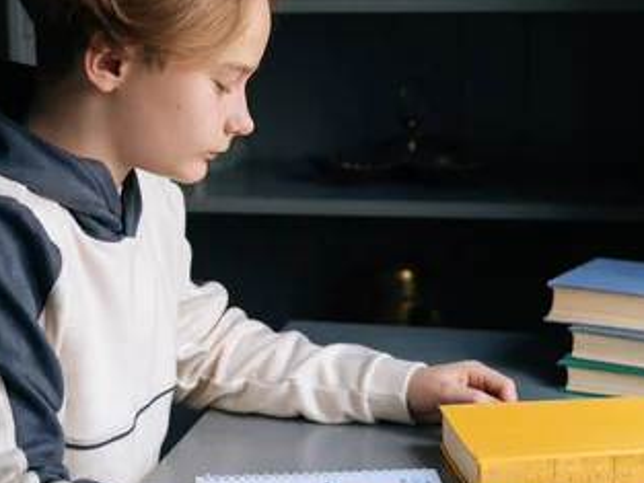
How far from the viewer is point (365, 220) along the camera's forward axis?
2541 millimetres

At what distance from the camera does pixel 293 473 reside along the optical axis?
1299 millimetres

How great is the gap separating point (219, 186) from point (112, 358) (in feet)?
3.35

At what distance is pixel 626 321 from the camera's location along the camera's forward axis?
1583 mm

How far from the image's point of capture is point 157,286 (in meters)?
1.43

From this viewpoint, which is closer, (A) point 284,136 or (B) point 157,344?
(B) point 157,344

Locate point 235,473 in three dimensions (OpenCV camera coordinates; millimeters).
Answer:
(-82, 219, 1312)

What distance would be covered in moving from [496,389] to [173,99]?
0.49 metres

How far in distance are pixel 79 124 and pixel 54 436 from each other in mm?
321

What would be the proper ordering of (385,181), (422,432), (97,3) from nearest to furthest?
(97,3) < (422,432) < (385,181)

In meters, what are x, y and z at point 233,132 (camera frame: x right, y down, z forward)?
(-0.08, -0.10, 1.31)

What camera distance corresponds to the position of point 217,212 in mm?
2339

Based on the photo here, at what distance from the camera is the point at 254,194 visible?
7.31 feet

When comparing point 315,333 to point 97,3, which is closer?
point 97,3

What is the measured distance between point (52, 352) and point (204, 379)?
41 cm

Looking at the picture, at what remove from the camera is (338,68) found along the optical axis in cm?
249

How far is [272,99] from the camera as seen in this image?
251 cm

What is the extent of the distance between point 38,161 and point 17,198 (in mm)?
49

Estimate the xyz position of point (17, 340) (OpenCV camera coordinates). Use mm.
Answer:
(-245, 80, 1107)

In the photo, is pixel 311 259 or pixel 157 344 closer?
pixel 157 344

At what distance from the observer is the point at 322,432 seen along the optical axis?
4.74 ft

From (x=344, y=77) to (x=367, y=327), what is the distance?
751 millimetres

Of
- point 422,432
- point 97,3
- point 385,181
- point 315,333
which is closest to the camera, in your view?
point 97,3
